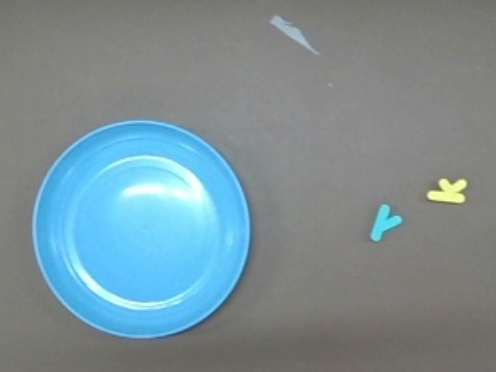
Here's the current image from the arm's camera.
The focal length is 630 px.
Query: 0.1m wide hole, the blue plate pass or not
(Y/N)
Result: N
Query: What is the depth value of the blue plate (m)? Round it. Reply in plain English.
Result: The blue plate sits 0.58m from the camera.
